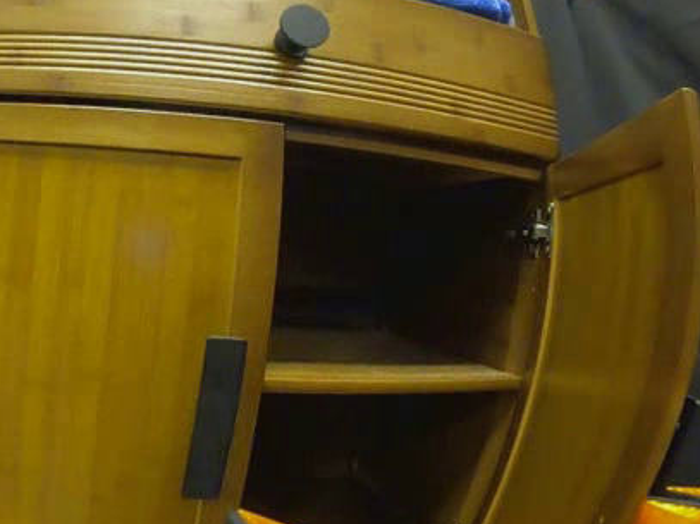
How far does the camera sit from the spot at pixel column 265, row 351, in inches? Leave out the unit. 16.7
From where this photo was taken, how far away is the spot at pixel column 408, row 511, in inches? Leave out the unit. 27.7
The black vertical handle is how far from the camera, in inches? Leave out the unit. 15.0
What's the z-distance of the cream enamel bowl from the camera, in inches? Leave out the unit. not in this picture
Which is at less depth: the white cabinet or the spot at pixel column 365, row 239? white cabinet not found
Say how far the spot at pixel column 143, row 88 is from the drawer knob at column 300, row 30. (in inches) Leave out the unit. 5.2
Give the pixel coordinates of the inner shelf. column 389, row 378
